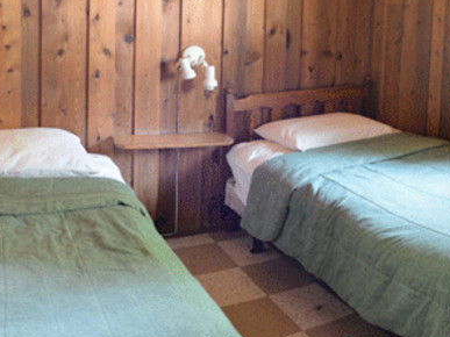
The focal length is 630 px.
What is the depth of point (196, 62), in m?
3.638
